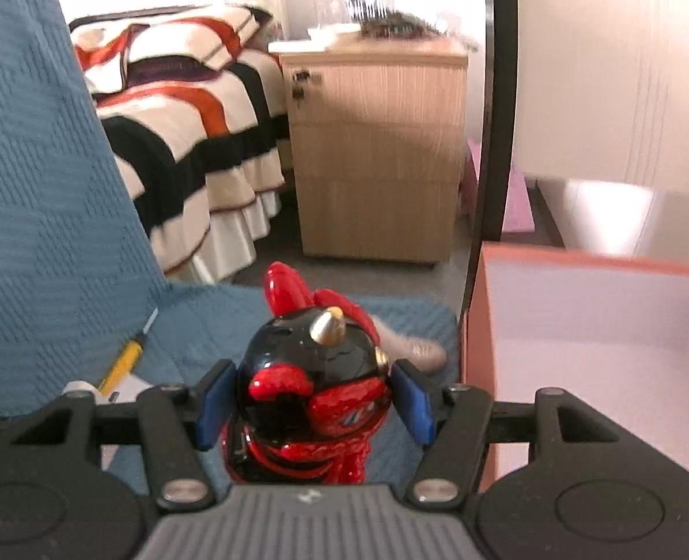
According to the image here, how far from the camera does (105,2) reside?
3.349ft

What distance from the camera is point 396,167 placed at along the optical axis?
98.8 centimetres

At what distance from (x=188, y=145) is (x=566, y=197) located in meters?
1.019

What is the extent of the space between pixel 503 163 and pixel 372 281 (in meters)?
0.801

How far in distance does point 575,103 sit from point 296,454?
0.370 m

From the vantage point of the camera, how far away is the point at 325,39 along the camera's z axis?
0.897 metres

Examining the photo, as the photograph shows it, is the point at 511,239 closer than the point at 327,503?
No

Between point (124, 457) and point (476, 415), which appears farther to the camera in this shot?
point (124, 457)

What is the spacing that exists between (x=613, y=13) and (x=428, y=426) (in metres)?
0.390

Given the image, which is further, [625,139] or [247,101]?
[247,101]

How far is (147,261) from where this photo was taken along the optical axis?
0.492 metres

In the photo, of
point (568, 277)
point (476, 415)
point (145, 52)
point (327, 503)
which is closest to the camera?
point (327, 503)

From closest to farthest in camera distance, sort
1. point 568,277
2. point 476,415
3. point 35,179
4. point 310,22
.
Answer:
point 476,415
point 35,179
point 568,277
point 310,22

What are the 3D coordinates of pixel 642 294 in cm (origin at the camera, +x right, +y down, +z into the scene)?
(32.6, 1.9, 38.1)

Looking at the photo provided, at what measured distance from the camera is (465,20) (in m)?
1.084

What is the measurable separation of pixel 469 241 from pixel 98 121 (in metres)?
1.073

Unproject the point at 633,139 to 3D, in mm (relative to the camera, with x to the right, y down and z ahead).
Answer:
(288, -133, 331)

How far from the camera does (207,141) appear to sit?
0.719 m

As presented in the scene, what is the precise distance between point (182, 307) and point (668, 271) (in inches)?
22.67

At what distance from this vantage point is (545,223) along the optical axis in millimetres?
1230

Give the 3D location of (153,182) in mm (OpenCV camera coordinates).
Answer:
(-280, -142, 571)

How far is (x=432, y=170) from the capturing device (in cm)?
97.7

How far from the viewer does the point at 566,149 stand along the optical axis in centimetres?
34.9
